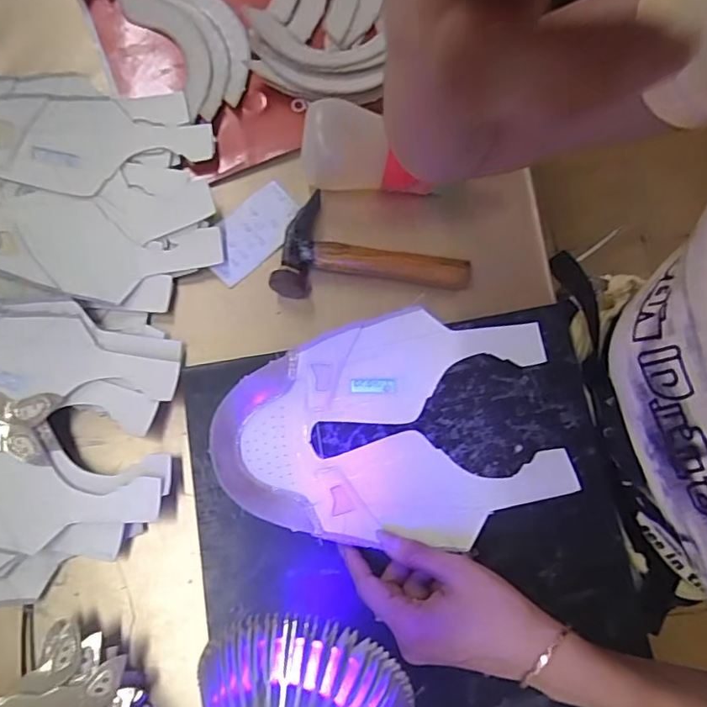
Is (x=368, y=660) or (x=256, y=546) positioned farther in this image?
(x=256, y=546)

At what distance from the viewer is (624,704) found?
0.292 meters

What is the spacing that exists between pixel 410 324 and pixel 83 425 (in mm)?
278

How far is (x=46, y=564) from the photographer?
1.254 ft

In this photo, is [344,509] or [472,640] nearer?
[472,640]

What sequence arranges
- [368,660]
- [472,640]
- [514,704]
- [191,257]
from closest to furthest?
[368,660] < [472,640] < [514,704] < [191,257]

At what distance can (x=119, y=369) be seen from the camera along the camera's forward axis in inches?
16.33

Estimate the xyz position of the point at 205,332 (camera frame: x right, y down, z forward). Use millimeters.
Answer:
(-126, -17, 446)

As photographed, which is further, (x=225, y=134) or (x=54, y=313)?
(x=225, y=134)

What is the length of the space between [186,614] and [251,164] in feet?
1.254

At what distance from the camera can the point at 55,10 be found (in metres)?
0.510

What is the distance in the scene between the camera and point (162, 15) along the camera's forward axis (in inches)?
20.29

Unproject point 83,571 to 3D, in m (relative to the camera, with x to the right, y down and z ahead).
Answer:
(-0.211, 0.170, 0.389)

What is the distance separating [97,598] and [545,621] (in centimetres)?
32.2

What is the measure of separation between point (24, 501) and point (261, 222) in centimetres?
29.3

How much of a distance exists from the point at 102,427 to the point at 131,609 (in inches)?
5.72

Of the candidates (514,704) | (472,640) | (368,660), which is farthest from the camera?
(514,704)

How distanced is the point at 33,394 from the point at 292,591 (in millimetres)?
248

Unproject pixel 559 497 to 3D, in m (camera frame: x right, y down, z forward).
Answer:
(0.147, 0.105, 0.388)

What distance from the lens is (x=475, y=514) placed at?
0.383 meters

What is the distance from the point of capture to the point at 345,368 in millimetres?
414

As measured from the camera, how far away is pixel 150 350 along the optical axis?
42.6cm

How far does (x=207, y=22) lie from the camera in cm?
51.6
